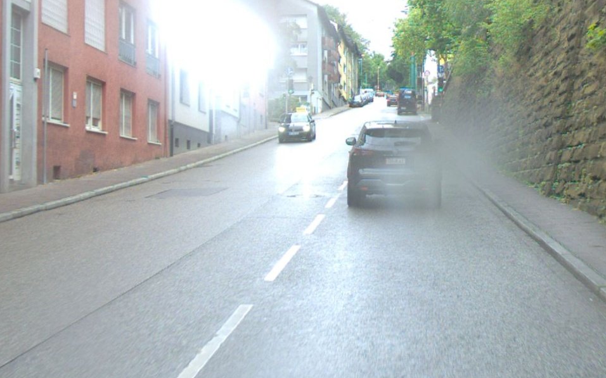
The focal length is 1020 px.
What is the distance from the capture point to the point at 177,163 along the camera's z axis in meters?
37.0

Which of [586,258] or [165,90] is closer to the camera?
[586,258]

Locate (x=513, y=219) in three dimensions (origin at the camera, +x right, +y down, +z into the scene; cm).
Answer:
(363, 51, 1748)

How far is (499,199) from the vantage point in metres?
20.8

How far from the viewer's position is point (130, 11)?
115 ft

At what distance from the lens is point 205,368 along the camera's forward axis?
7.06m

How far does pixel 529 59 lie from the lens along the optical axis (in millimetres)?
28374

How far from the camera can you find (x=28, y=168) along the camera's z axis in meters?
25.3

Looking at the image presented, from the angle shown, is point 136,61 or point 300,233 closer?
point 300,233

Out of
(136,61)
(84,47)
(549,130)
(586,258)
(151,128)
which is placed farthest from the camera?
(151,128)

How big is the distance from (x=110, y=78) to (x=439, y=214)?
1608 cm

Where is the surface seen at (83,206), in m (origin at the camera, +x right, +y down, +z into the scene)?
(-4.60, 0.33, 22.25)

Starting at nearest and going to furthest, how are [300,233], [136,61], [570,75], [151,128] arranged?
[300,233], [570,75], [136,61], [151,128]

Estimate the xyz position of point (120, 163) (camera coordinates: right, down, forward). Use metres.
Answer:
(-5.74, -0.81, 33.14)

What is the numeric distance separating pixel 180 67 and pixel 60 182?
14487 millimetres

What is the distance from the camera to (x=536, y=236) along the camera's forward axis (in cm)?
1460

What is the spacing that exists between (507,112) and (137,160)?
41.0 ft

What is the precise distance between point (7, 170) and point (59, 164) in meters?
3.72

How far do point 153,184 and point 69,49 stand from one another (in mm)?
4118

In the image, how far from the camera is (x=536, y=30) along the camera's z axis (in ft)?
84.9

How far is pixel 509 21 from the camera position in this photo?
2904 centimetres

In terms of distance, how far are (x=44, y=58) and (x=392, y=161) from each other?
37.5 ft

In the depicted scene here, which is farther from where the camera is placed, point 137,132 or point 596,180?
point 137,132
